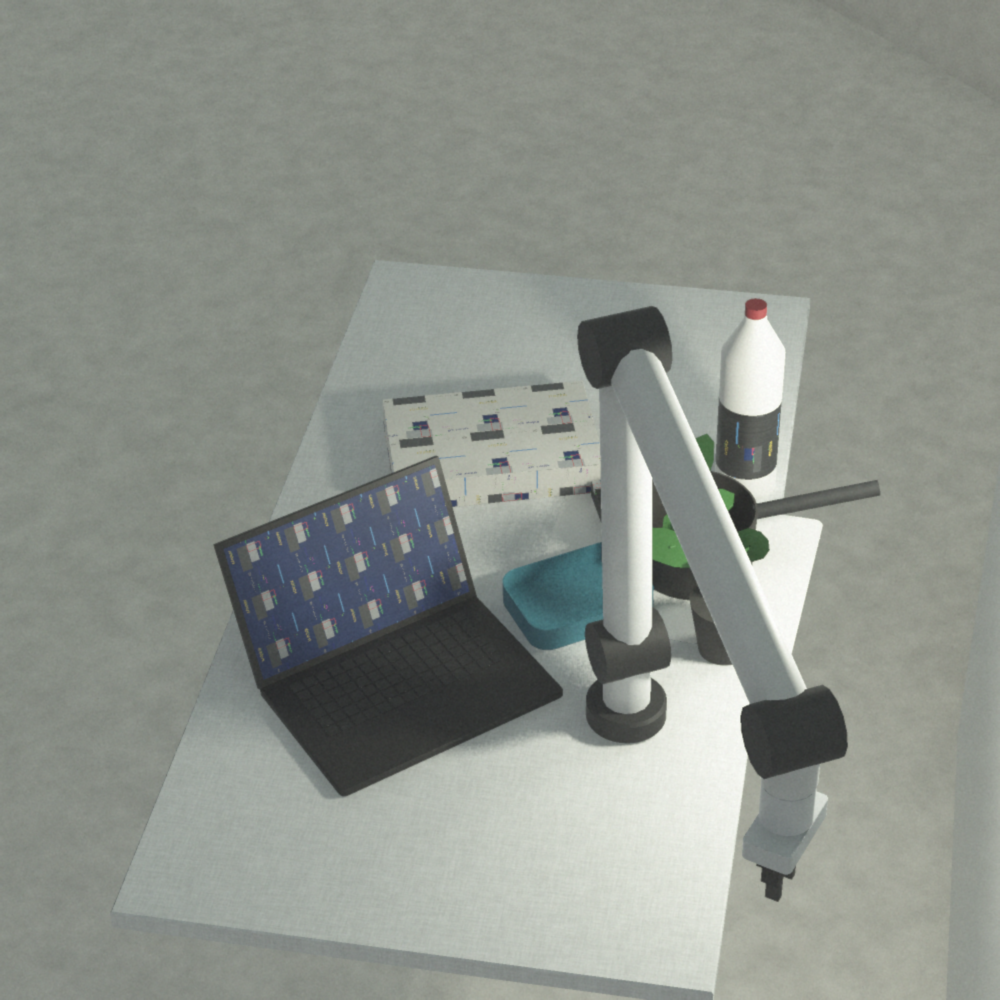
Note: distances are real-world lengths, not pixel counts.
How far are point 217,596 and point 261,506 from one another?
0.939 ft

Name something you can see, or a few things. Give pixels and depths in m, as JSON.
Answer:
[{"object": "box", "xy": [499, 441], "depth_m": 3.309}, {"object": "bottle", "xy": [750, 402], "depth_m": 3.164}]

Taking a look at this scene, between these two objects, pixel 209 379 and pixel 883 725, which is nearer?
pixel 883 725

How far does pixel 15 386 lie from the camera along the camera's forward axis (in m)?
5.110

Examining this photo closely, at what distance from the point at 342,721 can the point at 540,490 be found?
526 mm

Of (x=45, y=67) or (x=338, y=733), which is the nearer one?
(x=338, y=733)

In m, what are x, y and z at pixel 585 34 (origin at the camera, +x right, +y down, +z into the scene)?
(0.236, -1.284, 6.321)

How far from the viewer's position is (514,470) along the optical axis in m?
3.257

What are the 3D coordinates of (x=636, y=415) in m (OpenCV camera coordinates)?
(0.151, -0.094, 2.543)

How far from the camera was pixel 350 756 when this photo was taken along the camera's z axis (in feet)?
9.464

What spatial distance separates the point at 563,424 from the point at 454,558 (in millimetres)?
348

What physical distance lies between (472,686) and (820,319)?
2.488m

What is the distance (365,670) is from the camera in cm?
300.3

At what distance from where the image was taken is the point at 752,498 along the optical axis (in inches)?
123.33

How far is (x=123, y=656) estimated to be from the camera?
4.426 m

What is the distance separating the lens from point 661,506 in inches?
126.21

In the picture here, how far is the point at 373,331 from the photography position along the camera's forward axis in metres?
3.618

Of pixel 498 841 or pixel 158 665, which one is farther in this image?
pixel 158 665
